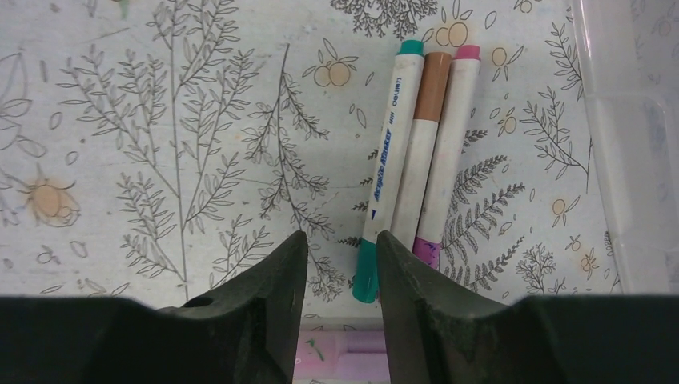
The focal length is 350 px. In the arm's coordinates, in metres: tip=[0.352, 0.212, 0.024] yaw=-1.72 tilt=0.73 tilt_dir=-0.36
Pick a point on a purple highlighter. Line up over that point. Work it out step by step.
Purple highlighter: pixel (338, 355)
Spot straight below the gripper: (334, 227)
Offset right in the image ≈ 0.000 m
Offset up in the image ≈ -0.061 m
Image right, in the arm's axes = (cos(yaw), sin(yaw)) = (cos(-1.72), sin(-1.72)) = (-0.149, -0.989)
Image up, in the arm's axes = (-sin(yaw), cos(yaw)) = (0.989, -0.149)
Move = offset right × image right + offset up × image up = 0.000 × (-0.149, -0.989) + (-0.061) × (0.989, -0.149) = (-0.060, 0.009) m
Target = tip + move = (0.352, 0.212) + (-0.060, 0.009) = (0.292, 0.221) m
Distance to move = √((-0.060)² + 0.009²) = 0.061 m
Lined up before the move (within 0.02 m)? 0.061 ≥ 0.02, so no
